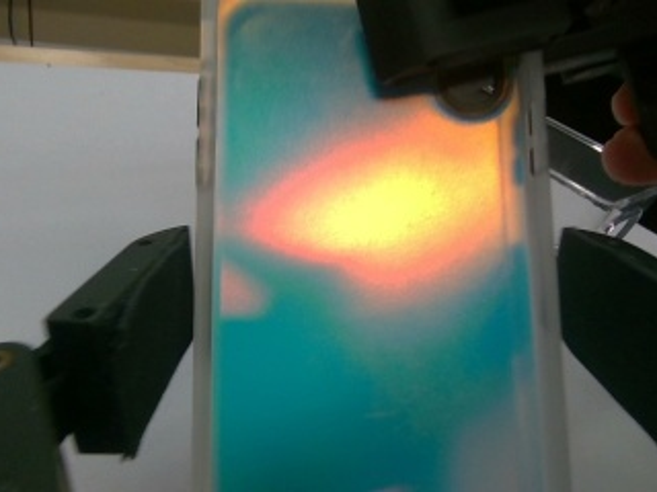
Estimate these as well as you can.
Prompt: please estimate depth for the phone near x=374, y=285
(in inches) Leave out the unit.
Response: 3.2

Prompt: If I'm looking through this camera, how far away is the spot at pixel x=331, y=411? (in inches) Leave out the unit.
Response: 3.1

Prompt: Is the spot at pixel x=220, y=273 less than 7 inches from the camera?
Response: Yes

